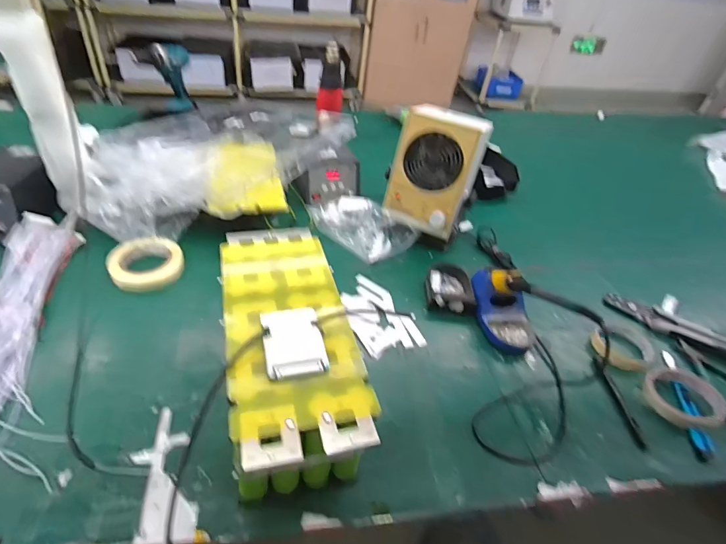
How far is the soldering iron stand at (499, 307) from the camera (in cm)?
65.0
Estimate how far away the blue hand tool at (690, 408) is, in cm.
58.7
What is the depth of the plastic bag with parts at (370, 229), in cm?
80.9
